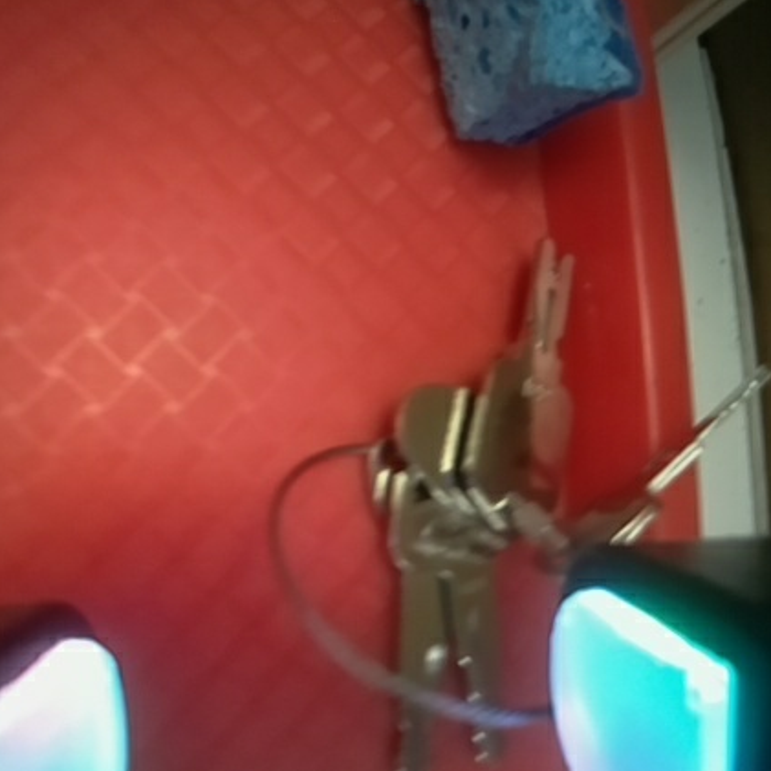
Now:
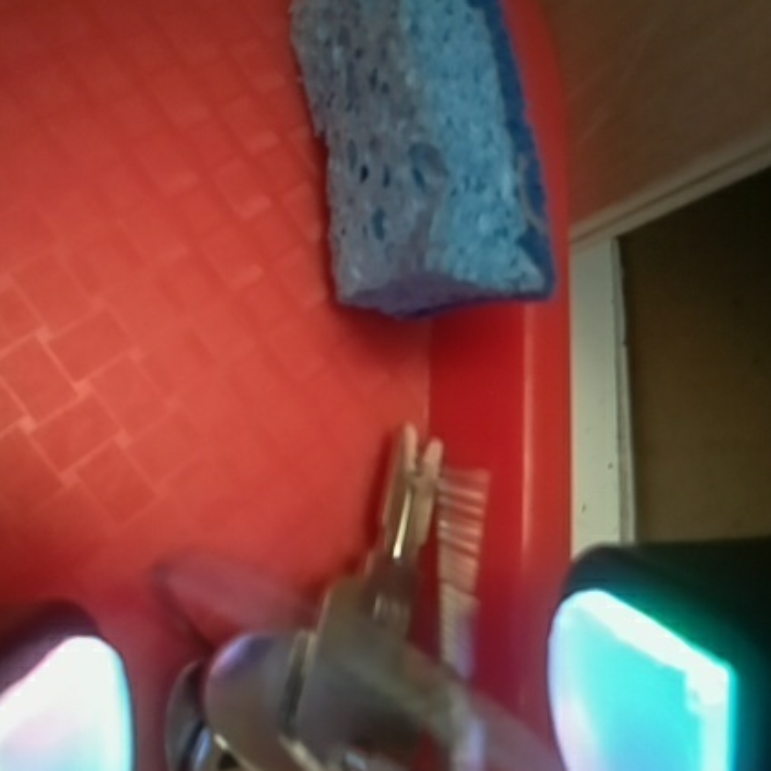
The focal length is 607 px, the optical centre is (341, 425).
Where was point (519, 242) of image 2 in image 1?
[606, 47]
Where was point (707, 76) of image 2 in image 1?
out of view
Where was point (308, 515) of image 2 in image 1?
[460, 317]
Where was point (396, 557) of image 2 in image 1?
[539, 347]
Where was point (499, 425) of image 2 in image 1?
[611, 218]
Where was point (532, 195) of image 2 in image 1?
[611, 7]
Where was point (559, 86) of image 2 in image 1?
out of view
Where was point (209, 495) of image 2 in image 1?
[382, 306]
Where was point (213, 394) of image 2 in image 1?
[371, 228]
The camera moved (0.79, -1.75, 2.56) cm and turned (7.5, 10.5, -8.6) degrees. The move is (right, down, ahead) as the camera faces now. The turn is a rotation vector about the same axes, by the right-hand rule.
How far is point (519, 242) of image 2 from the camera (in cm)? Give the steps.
In image 1: (606, 47)
Lens distortion: too large to triangulate
Depth ≈ 8.1 cm
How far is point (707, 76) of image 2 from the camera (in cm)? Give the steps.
In image 1: out of view, so can't triangulate
Depth ≈ 8.8 cm
